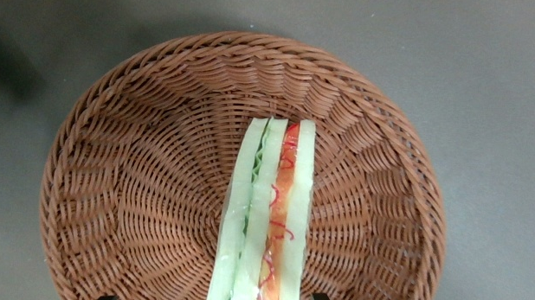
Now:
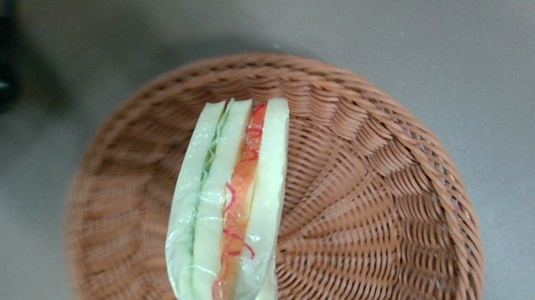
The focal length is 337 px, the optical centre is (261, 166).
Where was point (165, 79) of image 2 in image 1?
[140, 57]
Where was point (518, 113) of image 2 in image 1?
[478, 92]
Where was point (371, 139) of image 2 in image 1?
[343, 117]
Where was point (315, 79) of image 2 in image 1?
[289, 57]
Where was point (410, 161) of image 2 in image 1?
[380, 137]
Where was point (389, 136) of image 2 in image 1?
[360, 113]
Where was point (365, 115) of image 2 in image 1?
[337, 93]
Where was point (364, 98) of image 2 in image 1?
[337, 76]
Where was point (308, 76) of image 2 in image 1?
[282, 55]
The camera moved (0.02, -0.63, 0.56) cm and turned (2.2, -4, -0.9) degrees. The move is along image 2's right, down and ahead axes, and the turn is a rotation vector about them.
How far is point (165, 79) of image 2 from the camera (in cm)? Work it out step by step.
In image 1: (140, 57)
Lens distortion: small
Corrected for the turn = (140, 57) rotated by (-2.2, 4, 0.9) degrees = (169, 72)
Shift in y = 72 − 79 = -7 px, too small to triangulate
Depth by eye ≈ 22.0 cm
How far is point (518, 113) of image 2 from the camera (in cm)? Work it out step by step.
In image 1: (478, 92)
Lens distortion: small
Corrected for the turn = (478, 92) rotated by (-2.2, 4, 0.9) degrees = (512, 106)
Shift in y = 106 − 113 = -7 px, too small to triangulate
Depth by eye ≈ 24.0 cm
